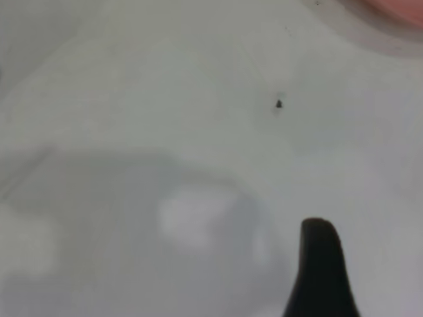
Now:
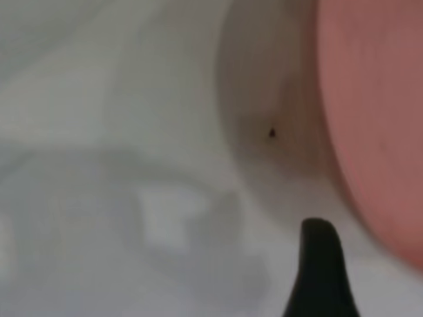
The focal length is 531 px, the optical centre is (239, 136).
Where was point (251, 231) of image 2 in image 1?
[266, 201]
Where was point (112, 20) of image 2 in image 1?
[113, 13]
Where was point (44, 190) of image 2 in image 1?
[67, 180]
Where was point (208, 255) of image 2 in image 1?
[227, 227]
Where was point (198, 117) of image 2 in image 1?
[204, 97]
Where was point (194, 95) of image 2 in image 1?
[198, 76]
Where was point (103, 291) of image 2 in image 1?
[131, 268]
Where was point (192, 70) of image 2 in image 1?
[194, 53]
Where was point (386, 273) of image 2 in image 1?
[403, 229]
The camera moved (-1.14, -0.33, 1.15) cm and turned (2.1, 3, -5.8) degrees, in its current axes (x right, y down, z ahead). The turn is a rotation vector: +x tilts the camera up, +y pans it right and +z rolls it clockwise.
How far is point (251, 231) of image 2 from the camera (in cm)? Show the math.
In image 1: (266, 201)
Lens distortion: small
Corrected for the turn = (266, 201) rotated by (-2.1, -3, 5.8) degrees = (231, 222)
Shift in x = 231 - 251 = -20 px
Pixels from centre = 231 - 239 = -8 px
Depth = (focal length * move right - pixels from centre * move ahead) / shift = (531 * (-1.14) - (-8) * 1.15) / (-20) = (-605.34 - (-9.2)) / (-20) = -596.14 / (-20) = 29.8 cm
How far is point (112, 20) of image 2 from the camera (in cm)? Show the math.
In image 1: (113, 13)
Lens distortion: small
Corrected for the turn = (113, 13) rotated by (-2.1, -3, 5.8) degrees = (97, 18)
Shift in x = 97 - 112 = -15 px
Pixels from centre = 97 - 239 = -142 px
Depth = (focal length * move right - pixels from centre * move ahead) / shift = (531 * (-1.14) - (-142) * 1.15) / (-15) = (-605.34 - (-163.3)) / (-15) = -442.04 / (-15) = 29.5 cm
